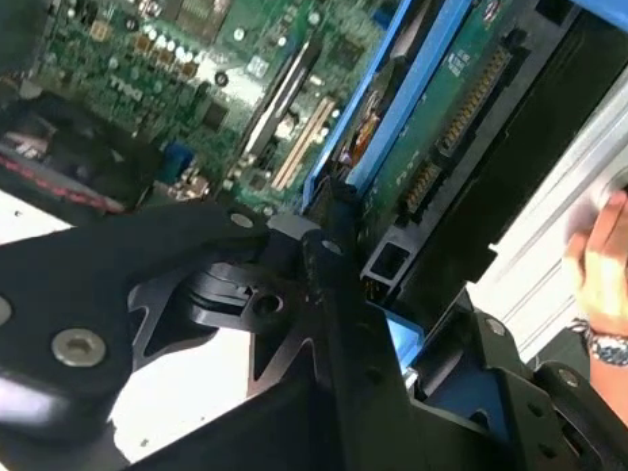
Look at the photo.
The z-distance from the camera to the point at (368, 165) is 15 centimetres.
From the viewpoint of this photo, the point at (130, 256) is 9 centimetres away.
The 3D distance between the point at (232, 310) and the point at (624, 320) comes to 46 centimetres.
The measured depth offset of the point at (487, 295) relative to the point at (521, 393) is 43 centimetres.
